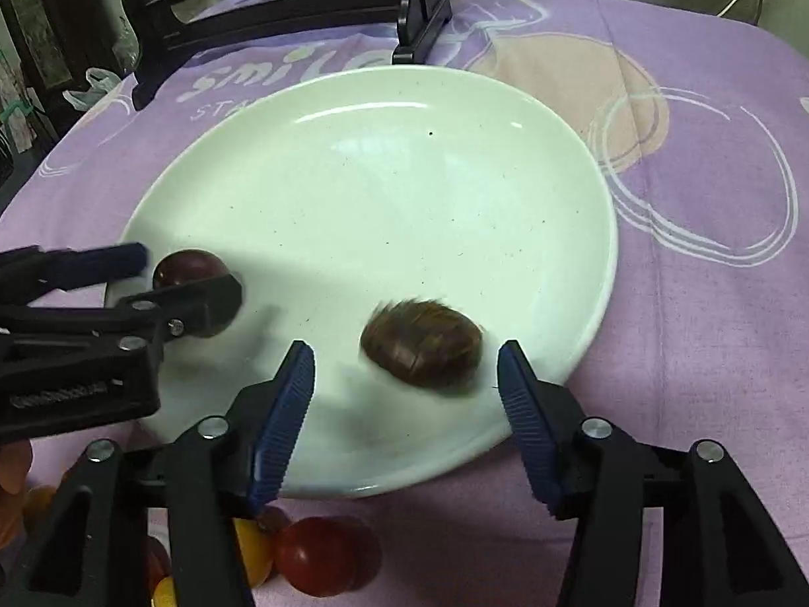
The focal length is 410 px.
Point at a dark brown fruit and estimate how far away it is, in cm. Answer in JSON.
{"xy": [424, 343], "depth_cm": 13.9}
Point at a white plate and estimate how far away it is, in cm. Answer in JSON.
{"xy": [347, 193], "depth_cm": 22.6}
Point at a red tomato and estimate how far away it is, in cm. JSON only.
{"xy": [314, 554], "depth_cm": 10.2}
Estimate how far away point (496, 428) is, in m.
0.11
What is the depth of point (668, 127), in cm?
21.4
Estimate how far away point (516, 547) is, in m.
0.11
